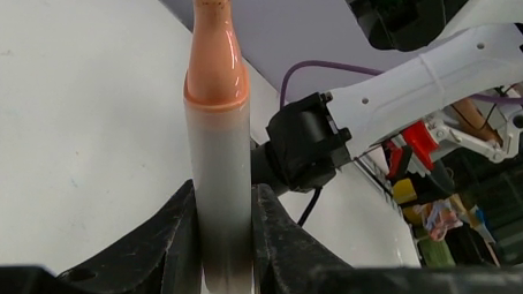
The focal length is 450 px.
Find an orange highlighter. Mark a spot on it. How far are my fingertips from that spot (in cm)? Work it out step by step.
Where the fingertips would meet: pixel (227, 189), depth ≈ 14.9 cm
Orange highlighter: pixel (217, 81), depth ≈ 9.3 cm
Forward = object depth - fingertip depth = 9.3 - 14.9 = -5.6 cm
Right of the fingertips ≈ 0.0 cm
Down from the fingertips ≈ -2.8 cm
Total distance = √(forward² + right² + down²) = √((-5.6)² + 0.0² + (-2.8)²) = 6.3 cm
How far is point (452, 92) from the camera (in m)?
0.435
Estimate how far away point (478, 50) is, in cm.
42.4
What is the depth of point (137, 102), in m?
0.472
